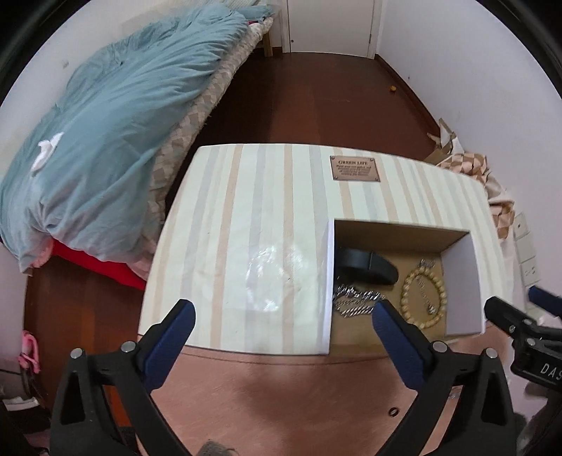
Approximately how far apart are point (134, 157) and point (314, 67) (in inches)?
69.15

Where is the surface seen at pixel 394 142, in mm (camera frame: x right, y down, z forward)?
(596, -508, 952)

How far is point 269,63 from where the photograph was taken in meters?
1.427

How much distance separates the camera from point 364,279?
0.224 m

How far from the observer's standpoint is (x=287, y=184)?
0.981 feet

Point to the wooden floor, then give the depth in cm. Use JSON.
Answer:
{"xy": [308, 98], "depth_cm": 112.8}

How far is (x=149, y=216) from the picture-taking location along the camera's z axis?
0.318m

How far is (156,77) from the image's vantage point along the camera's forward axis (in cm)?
29.2

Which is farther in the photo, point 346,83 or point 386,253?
point 346,83

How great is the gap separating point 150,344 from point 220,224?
8.85 inches

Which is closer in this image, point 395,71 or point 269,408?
point 269,408

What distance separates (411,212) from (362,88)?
1432 mm

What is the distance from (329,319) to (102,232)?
31.2 cm

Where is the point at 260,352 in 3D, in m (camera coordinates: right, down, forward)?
(-0.025, 0.126, 0.213)

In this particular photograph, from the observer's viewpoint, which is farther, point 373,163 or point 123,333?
point 123,333

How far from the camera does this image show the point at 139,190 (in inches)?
10.93

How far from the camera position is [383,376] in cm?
19.0

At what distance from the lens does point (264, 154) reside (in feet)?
1.070
